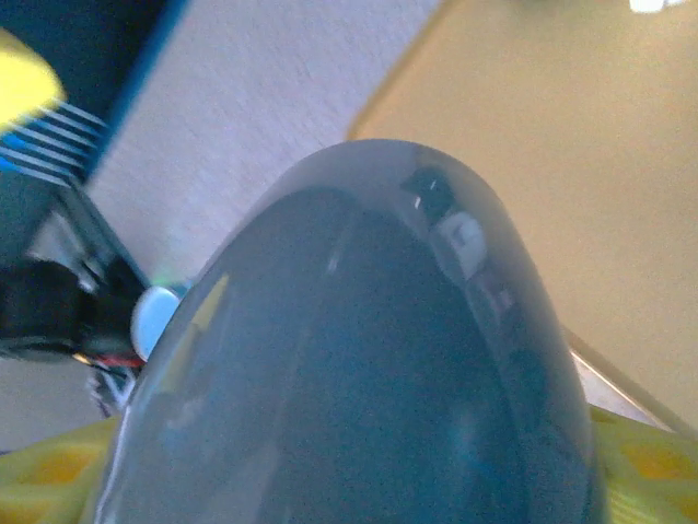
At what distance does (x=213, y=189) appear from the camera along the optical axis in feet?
1.534

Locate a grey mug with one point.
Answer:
[349, 350]

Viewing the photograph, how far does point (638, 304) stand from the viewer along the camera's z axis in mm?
246

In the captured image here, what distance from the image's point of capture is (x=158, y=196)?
0.521 meters

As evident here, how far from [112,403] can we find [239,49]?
435 mm

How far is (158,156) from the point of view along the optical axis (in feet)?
1.764

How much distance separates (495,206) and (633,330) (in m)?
0.114

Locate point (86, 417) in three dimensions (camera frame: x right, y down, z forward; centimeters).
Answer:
(-32.1, 19.0, 51.8)

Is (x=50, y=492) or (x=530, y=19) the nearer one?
(x=50, y=492)

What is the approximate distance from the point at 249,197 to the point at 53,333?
8.39 inches

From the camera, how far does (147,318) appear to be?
0.320m

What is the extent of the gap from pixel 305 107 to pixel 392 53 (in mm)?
97

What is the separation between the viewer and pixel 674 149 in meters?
0.251

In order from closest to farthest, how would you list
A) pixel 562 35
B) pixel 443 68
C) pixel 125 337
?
pixel 562 35 → pixel 443 68 → pixel 125 337

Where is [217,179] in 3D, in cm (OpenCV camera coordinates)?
(-14.4, -9.0, 46.9)

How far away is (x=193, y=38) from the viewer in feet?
1.796

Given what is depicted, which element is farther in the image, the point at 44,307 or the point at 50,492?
the point at 44,307

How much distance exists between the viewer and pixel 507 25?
1.055ft
